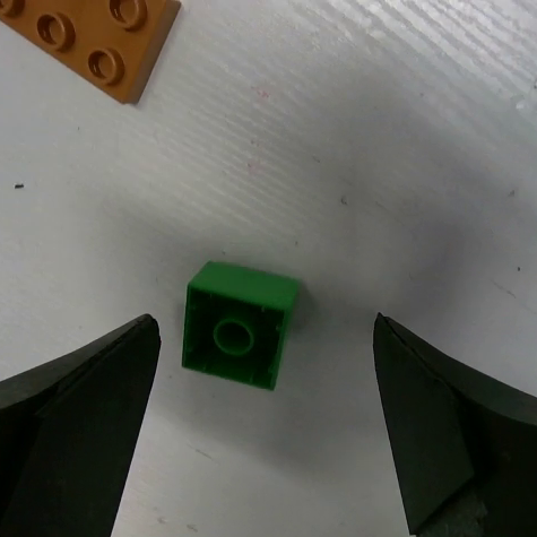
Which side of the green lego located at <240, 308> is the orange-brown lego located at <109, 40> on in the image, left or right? left
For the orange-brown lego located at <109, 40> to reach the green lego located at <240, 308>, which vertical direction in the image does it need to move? down
